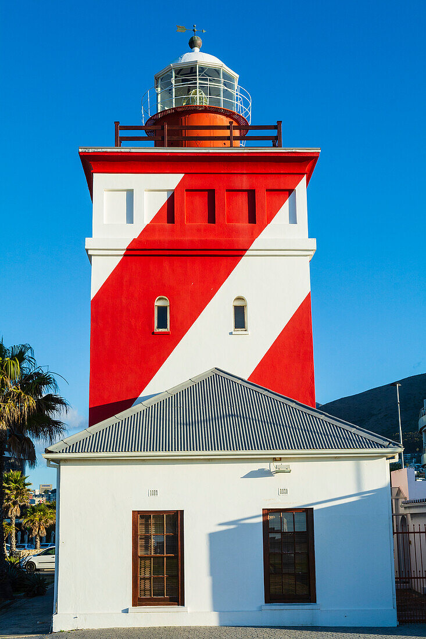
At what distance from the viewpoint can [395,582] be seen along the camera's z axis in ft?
44.1

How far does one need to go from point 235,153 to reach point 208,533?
11.0 metres

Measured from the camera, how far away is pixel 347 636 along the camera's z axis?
1203cm

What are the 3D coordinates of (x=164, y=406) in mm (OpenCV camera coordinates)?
(-1142, 2046, 15133)

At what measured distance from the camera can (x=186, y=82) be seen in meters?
22.5

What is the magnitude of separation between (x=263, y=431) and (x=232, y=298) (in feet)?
18.1

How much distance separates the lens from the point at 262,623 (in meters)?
12.9

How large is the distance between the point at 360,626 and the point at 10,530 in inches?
1253

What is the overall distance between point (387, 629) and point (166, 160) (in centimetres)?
1345

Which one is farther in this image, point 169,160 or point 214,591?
point 169,160

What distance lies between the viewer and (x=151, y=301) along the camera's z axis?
1855 centimetres

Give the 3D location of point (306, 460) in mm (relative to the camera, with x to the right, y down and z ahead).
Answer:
(1980, 2982, 13688)

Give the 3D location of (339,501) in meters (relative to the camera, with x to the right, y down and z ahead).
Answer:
(2.65, 3.82, 13.55)

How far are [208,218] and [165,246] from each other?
1652 mm

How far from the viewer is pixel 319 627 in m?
12.9

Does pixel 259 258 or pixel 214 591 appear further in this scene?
pixel 259 258

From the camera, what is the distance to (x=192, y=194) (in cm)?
1936

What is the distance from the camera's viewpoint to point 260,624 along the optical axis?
508 inches

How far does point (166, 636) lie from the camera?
12047mm

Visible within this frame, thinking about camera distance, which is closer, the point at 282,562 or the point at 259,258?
the point at 282,562

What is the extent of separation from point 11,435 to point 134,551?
25.7ft
